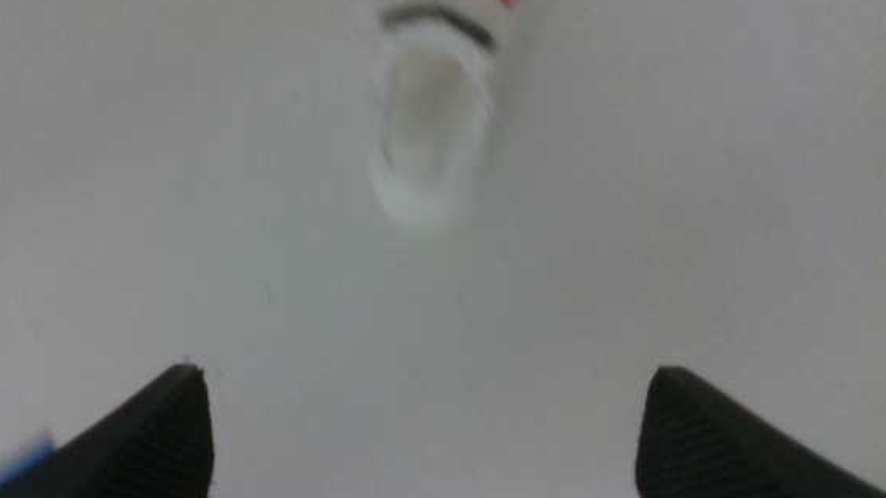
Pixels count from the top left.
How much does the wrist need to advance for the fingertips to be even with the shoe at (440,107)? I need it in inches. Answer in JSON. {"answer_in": 7.1}
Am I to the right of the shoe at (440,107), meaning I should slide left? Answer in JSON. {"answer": false}
